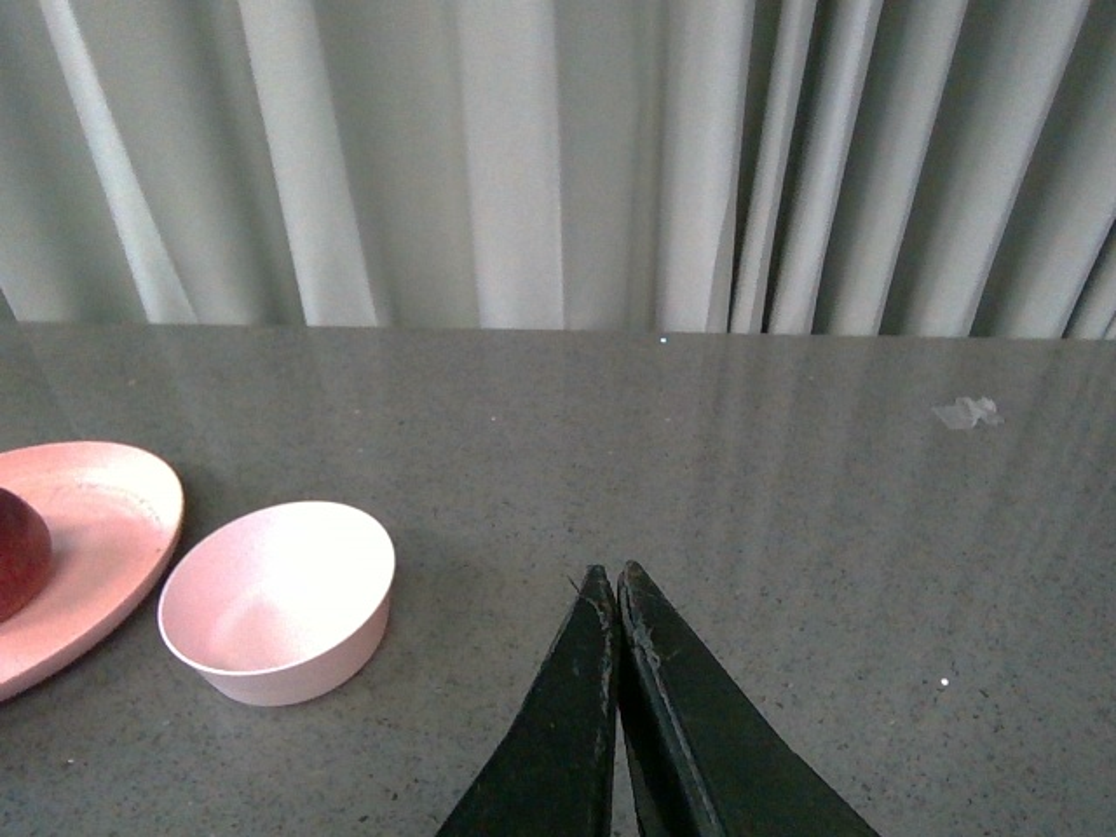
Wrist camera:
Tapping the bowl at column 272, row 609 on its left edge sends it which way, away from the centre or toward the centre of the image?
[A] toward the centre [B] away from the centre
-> [A] toward the centre
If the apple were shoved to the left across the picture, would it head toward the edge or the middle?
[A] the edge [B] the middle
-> [A] the edge
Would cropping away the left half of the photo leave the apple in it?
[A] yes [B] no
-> [B] no
